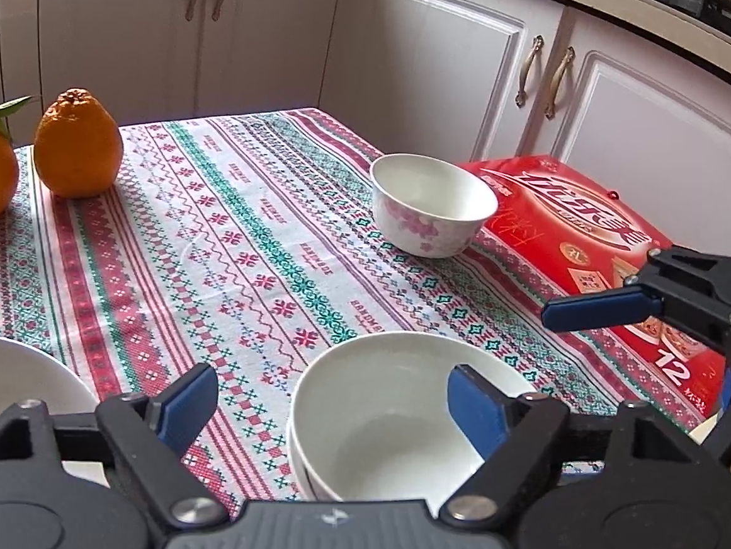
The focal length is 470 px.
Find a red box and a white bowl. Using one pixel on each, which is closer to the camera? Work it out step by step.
Red box: pixel (568, 225), depth ≈ 50.9 cm
White bowl: pixel (446, 220), depth ≈ 33.2 cm
Comparison: 33.2 < 50.9
Closer: white bowl
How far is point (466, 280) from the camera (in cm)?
36.8
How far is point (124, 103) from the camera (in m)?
0.945
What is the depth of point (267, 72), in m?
1.129
